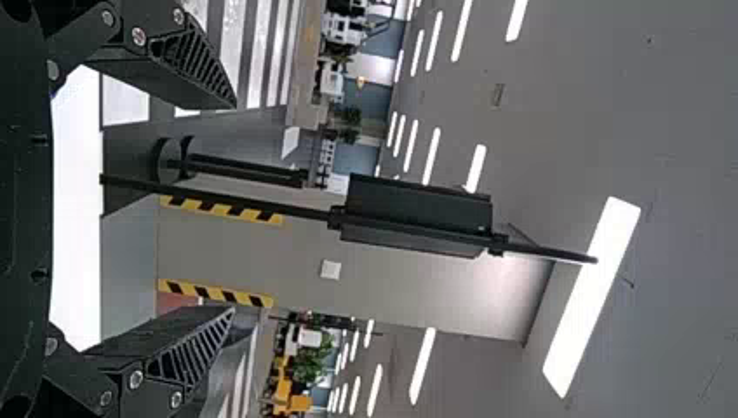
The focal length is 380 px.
<question>Which sits in front relative to the camera, the spot at pixel (x=284, y=401) or the spot at pixel (x=570, y=188)?</question>
<answer>spot at pixel (x=570, y=188)</answer>
<question>farther from camera: the spot at pixel (x=582, y=401) or the spot at pixel (x=474, y=33)?</question>
<answer>spot at pixel (x=474, y=33)</answer>
<question>How far does the spot at pixel (x=230, y=51) sit from the spot at pixel (x=284, y=401) (metres)?</question>
<answer>8.50</answer>
<question>Which is farther out, the spot at pixel (x=436, y=192) or the spot at pixel (x=230, y=51)?</question>
<answer>spot at pixel (x=230, y=51)</answer>
